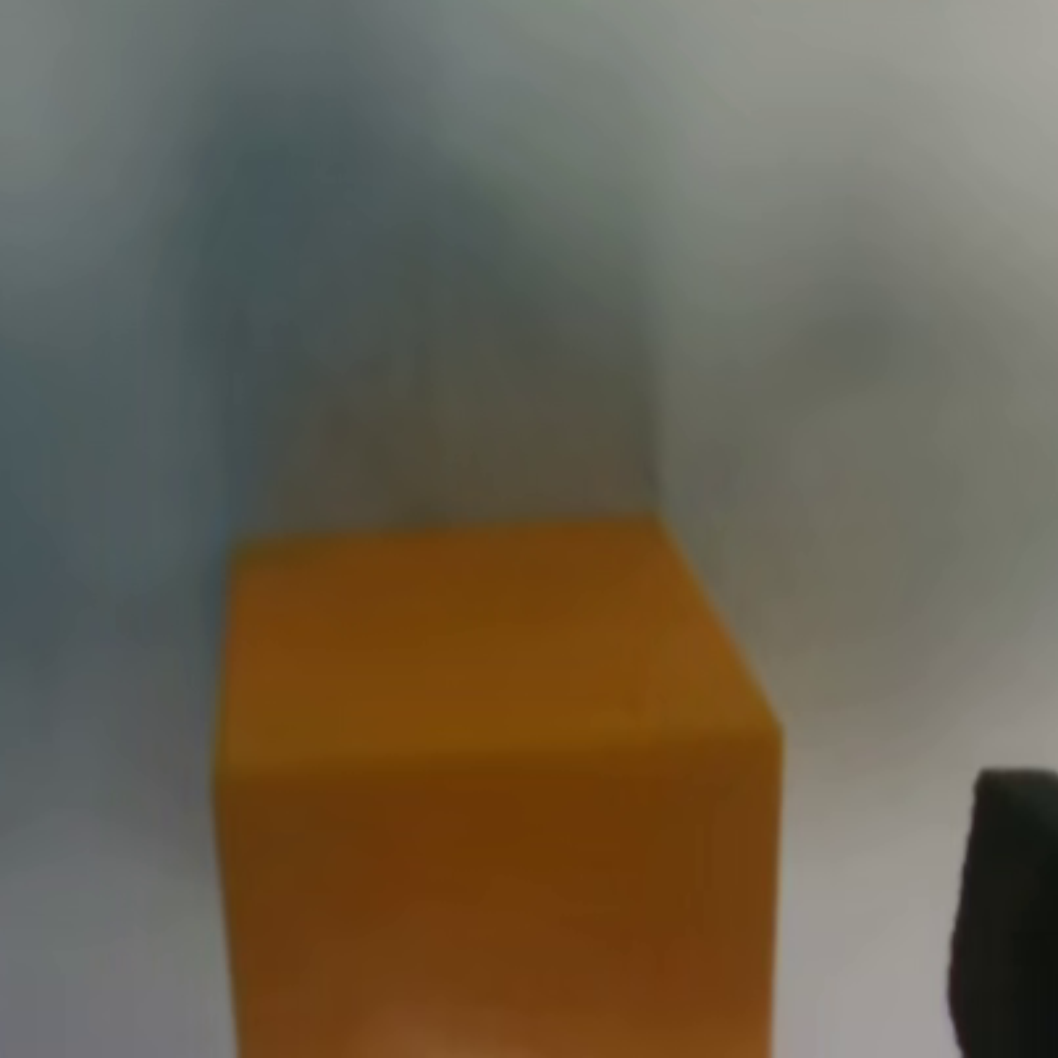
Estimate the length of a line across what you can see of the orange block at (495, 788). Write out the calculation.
True size ≈ 3.9 cm
Edges: (216, 788), (778, 788)
Size in the image = 778 - 216 = 562 px
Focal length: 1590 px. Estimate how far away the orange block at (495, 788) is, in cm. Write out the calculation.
Distance from the camera = focal length * true size / size in the image = 1590 * 3.9 / 562 = 11.0 cm
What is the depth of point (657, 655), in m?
0.12
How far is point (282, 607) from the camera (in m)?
0.13
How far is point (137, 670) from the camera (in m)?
0.14
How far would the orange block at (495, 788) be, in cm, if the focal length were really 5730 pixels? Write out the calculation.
Distance from the camera = focal length * true size / size in the image = 5730 * 3.9 / 562 = 39.8 cm
